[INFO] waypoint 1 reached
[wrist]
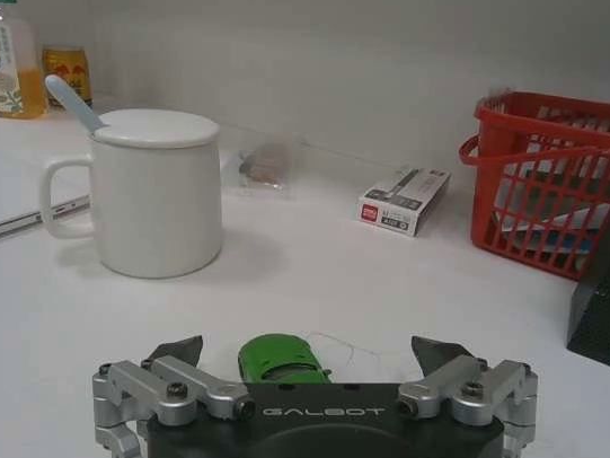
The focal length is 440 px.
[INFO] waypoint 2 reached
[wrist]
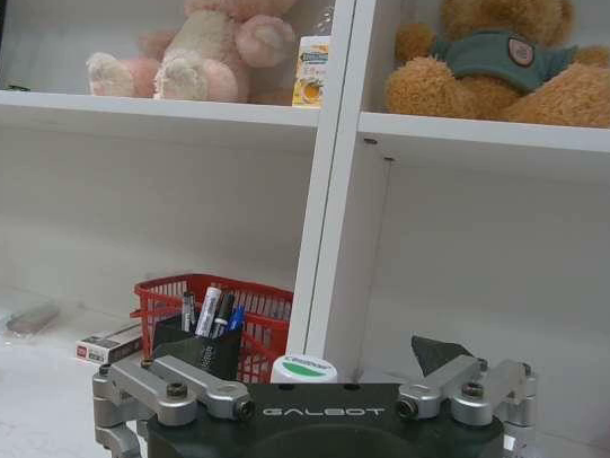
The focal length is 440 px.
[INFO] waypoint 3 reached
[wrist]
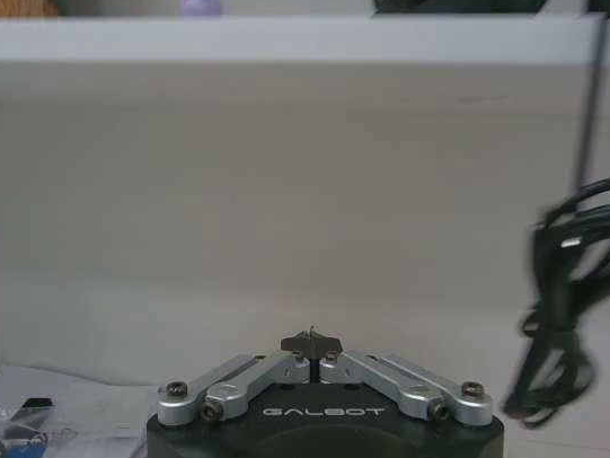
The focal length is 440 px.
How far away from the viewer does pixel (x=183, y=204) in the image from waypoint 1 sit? 28.2cm
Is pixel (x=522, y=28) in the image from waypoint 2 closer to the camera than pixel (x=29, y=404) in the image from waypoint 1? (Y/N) N
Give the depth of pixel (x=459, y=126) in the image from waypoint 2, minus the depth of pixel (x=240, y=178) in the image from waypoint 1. -7.6cm
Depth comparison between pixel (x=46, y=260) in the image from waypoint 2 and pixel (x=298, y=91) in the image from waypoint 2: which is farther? Pixel (x=46, y=260) in the image from waypoint 2
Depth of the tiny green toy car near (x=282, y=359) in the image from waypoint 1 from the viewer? 21.2cm
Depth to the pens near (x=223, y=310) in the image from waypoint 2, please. 49.8cm
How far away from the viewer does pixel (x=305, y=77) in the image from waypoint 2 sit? 46.1cm
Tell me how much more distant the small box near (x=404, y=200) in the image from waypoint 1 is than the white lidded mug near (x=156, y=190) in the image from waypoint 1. 14.7cm
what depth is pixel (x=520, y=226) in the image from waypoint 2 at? 59.2cm
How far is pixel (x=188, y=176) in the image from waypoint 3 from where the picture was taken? 47.4cm
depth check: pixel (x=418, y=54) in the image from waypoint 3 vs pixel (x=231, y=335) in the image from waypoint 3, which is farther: Pixel (x=231, y=335) in the image from waypoint 3
